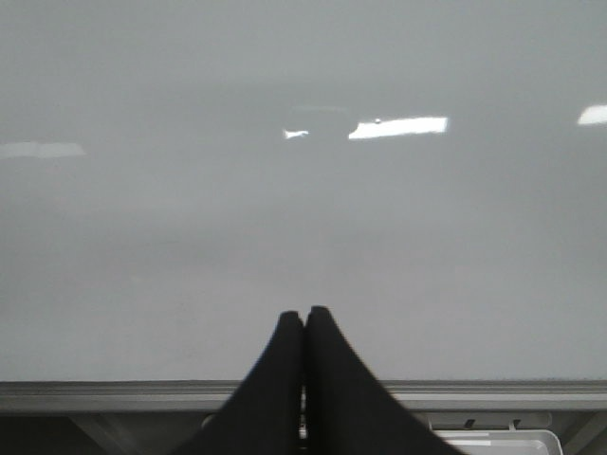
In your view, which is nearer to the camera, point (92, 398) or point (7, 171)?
point (7, 171)

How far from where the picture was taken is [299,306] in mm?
274

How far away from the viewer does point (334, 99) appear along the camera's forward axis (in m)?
0.240

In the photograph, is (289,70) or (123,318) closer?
(289,70)

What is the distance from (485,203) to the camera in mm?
252

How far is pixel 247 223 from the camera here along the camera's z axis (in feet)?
0.858

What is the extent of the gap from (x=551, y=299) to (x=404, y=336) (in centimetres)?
8.5

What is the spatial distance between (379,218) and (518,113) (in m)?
0.088

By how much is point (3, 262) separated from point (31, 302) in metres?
0.029

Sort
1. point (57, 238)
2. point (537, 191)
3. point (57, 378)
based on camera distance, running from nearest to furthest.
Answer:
1. point (537, 191)
2. point (57, 238)
3. point (57, 378)

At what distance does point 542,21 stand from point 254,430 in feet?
0.772

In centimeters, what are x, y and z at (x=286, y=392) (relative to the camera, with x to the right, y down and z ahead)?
(-0.3, 2.9, 7.8)

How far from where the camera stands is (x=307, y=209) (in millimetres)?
257

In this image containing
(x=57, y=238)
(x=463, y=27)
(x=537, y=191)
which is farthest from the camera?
(x=57, y=238)

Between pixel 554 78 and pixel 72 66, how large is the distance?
0.804 feet

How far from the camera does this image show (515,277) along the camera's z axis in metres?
0.263

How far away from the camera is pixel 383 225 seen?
0.258 meters

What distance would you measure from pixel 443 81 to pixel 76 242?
0.221 meters

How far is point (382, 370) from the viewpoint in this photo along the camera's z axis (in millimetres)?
282

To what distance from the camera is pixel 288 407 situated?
0.073 metres

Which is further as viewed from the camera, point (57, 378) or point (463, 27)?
point (57, 378)

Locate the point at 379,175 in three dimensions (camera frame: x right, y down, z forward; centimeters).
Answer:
(3.9, -2.3, 25.0)

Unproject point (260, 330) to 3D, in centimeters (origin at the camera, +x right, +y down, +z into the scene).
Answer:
(-2.8, 6.8, 27.9)
